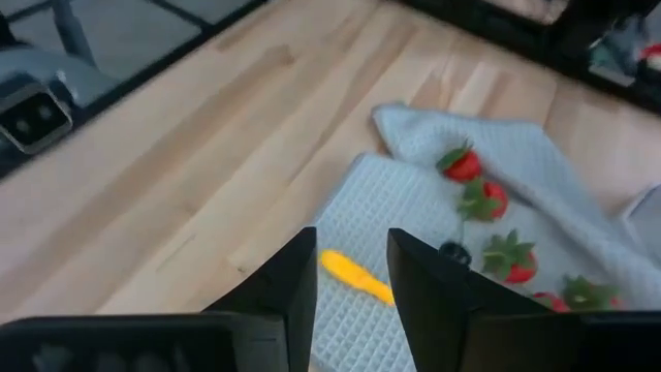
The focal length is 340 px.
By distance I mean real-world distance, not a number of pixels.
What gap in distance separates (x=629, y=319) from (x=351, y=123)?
31.4 cm

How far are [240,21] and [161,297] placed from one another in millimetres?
331

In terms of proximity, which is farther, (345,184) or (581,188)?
(581,188)

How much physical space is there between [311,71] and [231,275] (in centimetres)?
23.7

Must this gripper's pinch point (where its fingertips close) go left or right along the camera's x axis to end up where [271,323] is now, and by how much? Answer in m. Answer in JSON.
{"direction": "left", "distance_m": 0.020}

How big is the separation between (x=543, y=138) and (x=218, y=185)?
0.315 metres

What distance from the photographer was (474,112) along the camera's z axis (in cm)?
37.0

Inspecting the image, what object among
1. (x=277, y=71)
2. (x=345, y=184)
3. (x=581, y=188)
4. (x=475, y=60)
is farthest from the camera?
(x=475, y=60)

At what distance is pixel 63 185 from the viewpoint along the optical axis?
26.7cm

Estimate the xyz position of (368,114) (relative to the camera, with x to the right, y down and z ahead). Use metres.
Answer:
(0.042, -0.074, 0.349)

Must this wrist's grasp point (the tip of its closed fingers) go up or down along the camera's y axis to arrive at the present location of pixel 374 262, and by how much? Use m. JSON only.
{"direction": "down", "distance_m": 0.041}

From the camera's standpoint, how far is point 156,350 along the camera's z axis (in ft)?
0.115

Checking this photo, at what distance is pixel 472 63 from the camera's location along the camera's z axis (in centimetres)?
41.8

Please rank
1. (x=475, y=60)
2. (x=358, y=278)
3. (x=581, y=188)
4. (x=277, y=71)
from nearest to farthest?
(x=358, y=278)
(x=581, y=188)
(x=277, y=71)
(x=475, y=60)

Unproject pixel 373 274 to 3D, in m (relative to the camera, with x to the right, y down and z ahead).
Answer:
(0.034, 0.067, 0.254)

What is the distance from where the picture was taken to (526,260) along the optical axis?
25.1 centimetres

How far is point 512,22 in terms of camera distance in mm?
443

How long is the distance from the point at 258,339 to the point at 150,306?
22.3 cm

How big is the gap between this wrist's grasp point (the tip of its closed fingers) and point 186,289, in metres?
0.178

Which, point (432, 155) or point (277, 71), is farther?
point (277, 71)

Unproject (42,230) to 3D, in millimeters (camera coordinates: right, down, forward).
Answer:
(-211, 34, 246)

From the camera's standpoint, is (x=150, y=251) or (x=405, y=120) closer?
(x=150, y=251)

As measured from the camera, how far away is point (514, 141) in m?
0.328

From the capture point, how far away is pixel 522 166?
0.310 metres

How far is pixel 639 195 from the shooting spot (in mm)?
299

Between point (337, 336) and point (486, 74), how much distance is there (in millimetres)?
352

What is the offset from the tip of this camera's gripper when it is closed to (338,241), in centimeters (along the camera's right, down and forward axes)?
(-0.3, 2.6, 15.7)
